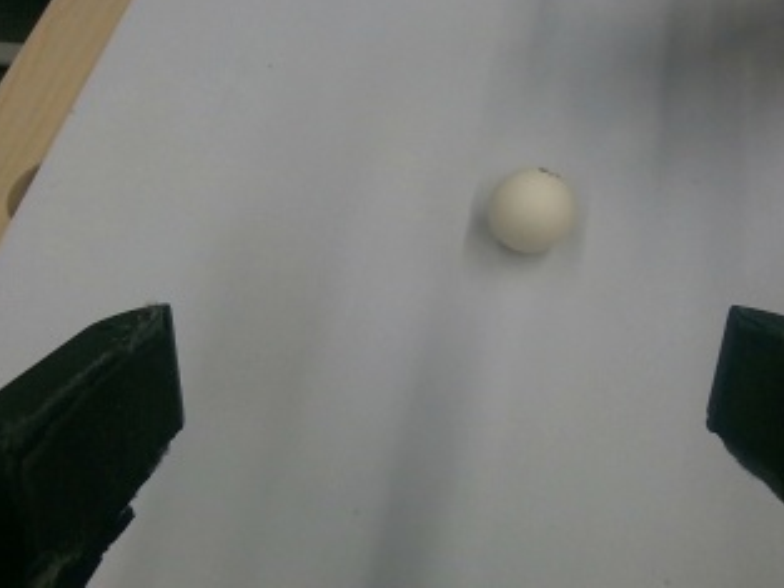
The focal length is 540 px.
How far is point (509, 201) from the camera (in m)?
0.244
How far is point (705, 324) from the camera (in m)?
0.246
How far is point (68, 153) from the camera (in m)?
0.345
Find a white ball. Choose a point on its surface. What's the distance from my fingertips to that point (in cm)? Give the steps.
Where the fingertips would meet: pixel (445, 319), depth ~ 11.2 cm
White ball: pixel (529, 206), depth ~ 24.0 cm
Ahead = object depth - fingertip depth = 24.0 - 11.2 = 12.8 cm
Right of the fingertips ~ 5.0 cm
Down from the fingertips ~ -4.2 cm
Total distance = sqrt(ahead**2 + right**2 + down**2) = sqrt(12.8**2 + 5.0**2 + (-4.2)**2) = 14.4 cm
